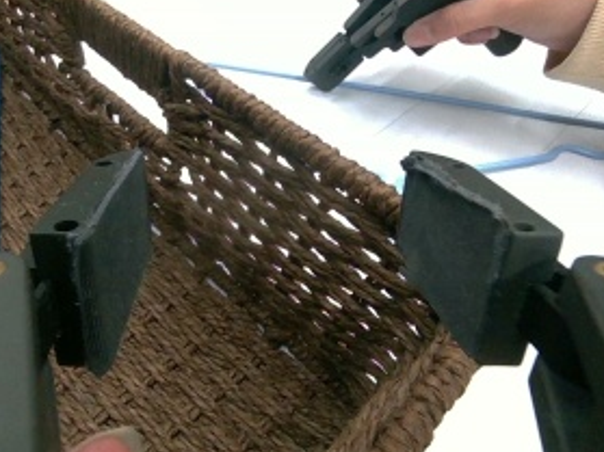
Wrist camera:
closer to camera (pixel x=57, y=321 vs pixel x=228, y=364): pixel x=57, y=321
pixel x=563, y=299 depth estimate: 7.8 cm
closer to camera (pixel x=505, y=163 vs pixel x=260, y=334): pixel x=260, y=334
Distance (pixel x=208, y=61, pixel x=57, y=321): 33.3 cm
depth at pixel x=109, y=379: 20.5 cm
